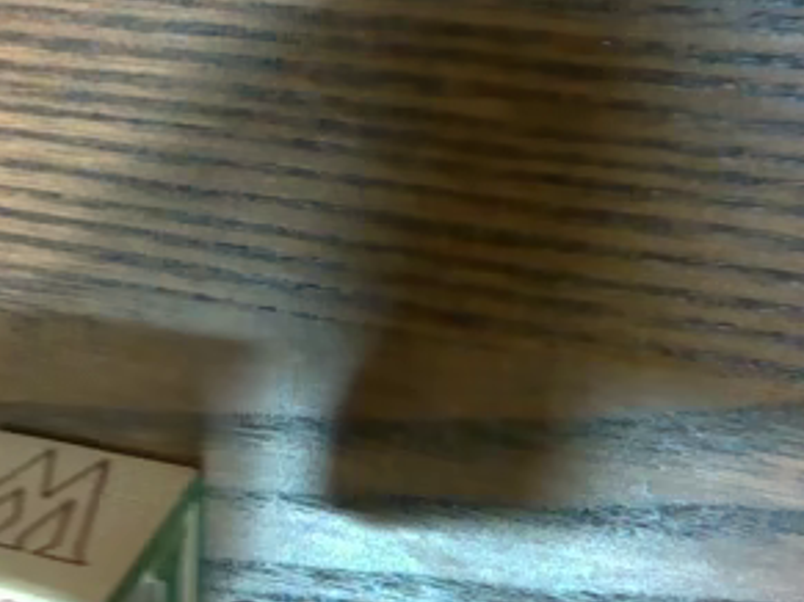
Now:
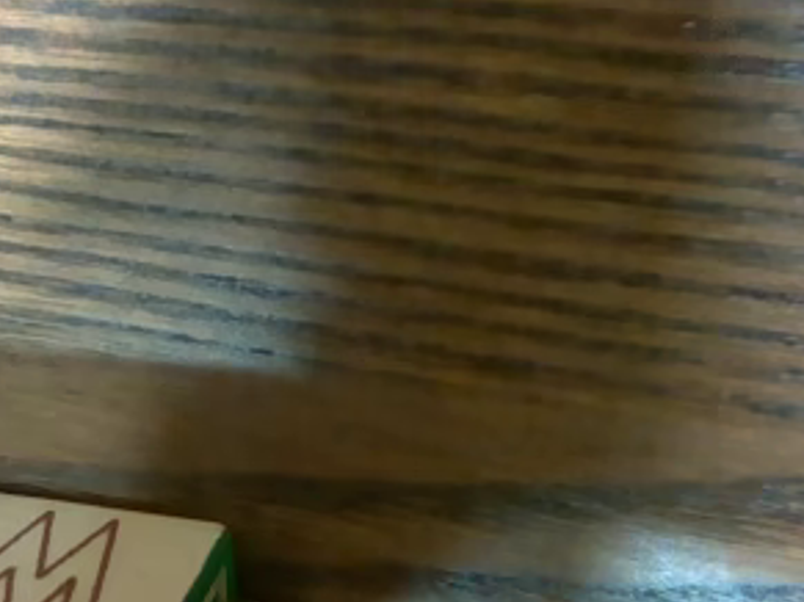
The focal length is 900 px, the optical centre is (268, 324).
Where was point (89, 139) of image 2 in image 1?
[129, 130]
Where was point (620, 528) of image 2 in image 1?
[560, 456]
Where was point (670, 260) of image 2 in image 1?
[595, 231]
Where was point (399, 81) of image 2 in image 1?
[382, 85]
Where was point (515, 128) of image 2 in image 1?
[473, 123]
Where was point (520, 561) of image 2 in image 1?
[479, 487]
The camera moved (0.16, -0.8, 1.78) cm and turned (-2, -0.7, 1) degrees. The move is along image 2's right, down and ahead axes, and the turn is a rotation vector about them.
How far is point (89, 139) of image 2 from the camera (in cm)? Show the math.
In image 1: (129, 130)
Lens distortion: small
With the camera's turn undone = (129, 130) rotated by (2, 0.7, -1) degrees = (135, 100)
Disparity in x = 135 - 89 = 46 px
Pixels from centre = 135 - 268 = -133 px
Depth = (focal length * move right - pixels from centre * move ahead) / disparity = (900 * 0.16 - (-133) * 1.78) / 46 = (144 - (-236.74)) / 46 = 380.74 / 46 = 8.3 cm
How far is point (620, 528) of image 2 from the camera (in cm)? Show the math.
In image 1: (560, 456)
Lens distortion: small
With the camera's turn undone = (560, 456) rotated by (2, 0.7, -1) degrees = (573, 419)
Disparity in y = 419 - 528 = -109 px
Pixels from centre = 419 - 324 = 95 px
Depth = (focal length * move down - pixels from centre * move ahead) / disparity = (900 * (-0.8) - 95 * 1.78) / (-109) = (-720 - 169.1) / (-109) = -889.1 / (-109) = 8.2 cm
